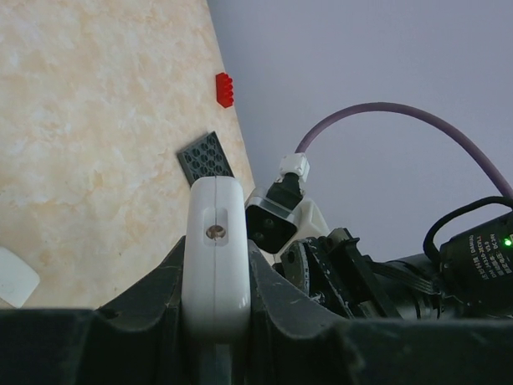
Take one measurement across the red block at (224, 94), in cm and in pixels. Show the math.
Physical size ≈ 7.1 cm
Edge pixels: (224, 73), (224, 107)
Size in pixels = 107 − 73 = 34 px
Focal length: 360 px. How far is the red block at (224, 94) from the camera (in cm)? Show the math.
Depth = focal length × physical size / size in pixels = 360 × 7.1 / 34 = 75.2 cm
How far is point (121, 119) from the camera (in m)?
0.478
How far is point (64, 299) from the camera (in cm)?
35.5
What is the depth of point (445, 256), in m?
0.238
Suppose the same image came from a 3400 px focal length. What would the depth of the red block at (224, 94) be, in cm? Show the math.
Depth = focal length × physical size / size in pixels = 3400 × 7.1 / 34 = 710.0 cm
